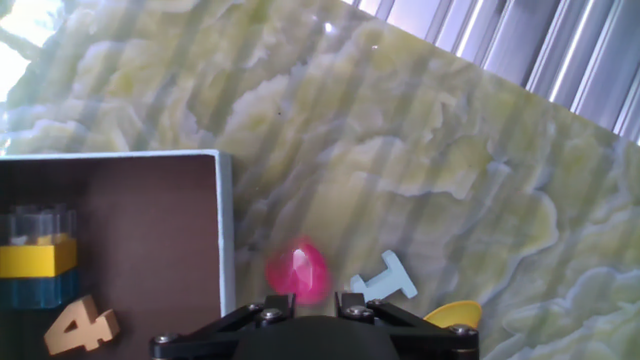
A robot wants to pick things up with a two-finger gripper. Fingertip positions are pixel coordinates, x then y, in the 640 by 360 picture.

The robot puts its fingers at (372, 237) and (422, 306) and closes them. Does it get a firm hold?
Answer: Yes

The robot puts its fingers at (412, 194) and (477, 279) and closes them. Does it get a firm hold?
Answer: No

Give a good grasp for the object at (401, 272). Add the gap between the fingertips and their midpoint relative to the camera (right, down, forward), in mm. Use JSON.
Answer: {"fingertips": [[361, 305], [414, 254]], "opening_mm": 53, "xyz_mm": [47, 75, 327]}

